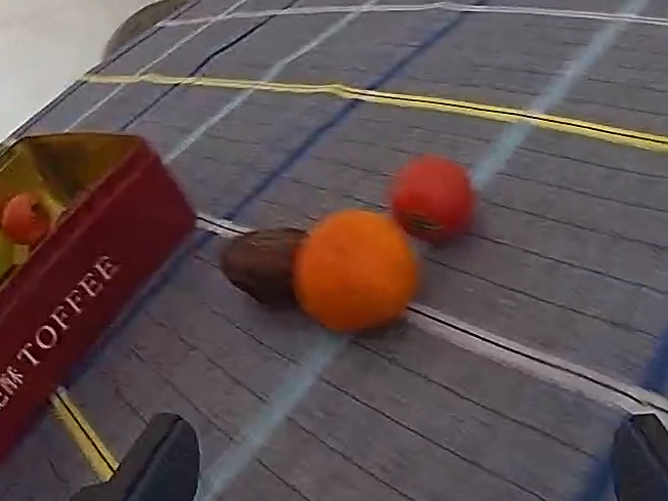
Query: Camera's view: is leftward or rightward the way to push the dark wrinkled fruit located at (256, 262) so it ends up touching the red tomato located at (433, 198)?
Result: Rightward.
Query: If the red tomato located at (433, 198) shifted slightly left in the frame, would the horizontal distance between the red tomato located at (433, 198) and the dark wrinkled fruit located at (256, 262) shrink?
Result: Yes.
